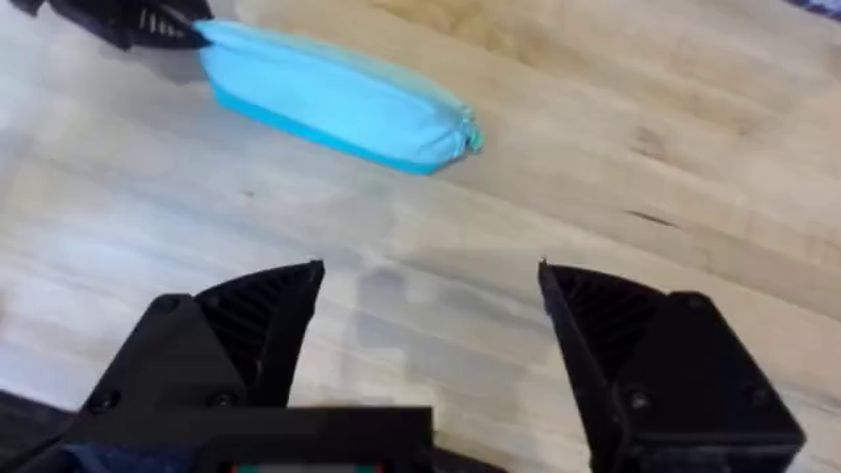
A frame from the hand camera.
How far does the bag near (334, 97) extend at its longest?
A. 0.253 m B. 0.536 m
A
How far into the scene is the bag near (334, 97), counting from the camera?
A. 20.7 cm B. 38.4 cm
B
